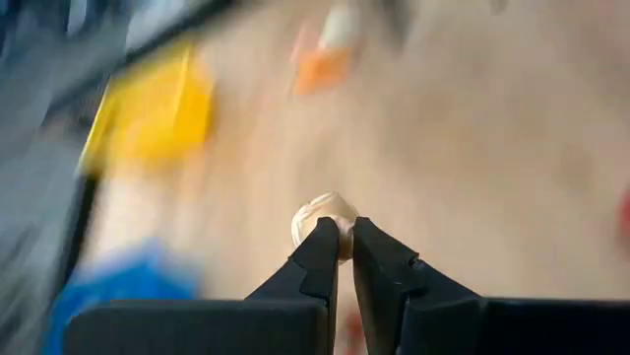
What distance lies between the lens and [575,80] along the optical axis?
0.211 meters

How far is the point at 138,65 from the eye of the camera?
508 millimetres

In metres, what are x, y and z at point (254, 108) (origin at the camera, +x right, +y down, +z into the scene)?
(-0.070, -0.079, 0.354)

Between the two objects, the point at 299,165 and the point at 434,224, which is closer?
the point at 434,224

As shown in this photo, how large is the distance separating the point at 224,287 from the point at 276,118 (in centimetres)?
17.0

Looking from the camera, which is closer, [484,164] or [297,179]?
[484,164]

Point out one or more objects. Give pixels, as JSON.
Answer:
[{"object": "small white bulb", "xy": [313, 216]}]

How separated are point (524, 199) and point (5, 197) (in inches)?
133.42

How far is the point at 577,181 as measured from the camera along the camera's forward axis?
188mm

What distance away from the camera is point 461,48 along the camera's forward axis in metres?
0.262

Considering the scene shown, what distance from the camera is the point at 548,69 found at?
222 millimetres

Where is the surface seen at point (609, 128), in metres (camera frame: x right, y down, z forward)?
(0.177, -0.031, 0.191)

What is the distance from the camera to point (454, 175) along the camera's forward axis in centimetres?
22.4

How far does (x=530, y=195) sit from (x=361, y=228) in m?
0.157

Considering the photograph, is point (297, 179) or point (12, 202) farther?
point (12, 202)

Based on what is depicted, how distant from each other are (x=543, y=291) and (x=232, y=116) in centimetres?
32.2

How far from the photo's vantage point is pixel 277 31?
395 millimetres

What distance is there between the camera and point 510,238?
193 mm
